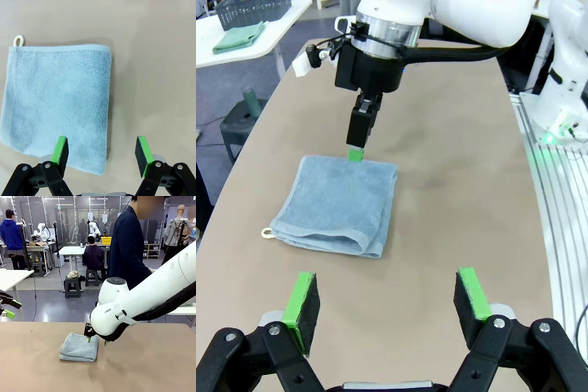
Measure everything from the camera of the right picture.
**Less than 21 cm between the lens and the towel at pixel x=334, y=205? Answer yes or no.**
No.

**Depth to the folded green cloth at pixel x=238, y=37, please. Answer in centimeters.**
Its depth is about 88.7 cm.

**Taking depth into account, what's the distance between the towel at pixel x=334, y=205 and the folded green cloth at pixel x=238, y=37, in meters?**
The distance is about 0.862 m.

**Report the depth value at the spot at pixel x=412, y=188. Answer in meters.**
Its depth is about 0.520 m.

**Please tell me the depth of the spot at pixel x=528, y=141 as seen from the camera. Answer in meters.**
That's 0.785 m.

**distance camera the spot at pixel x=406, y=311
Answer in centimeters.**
Maybe 39.8 cm.

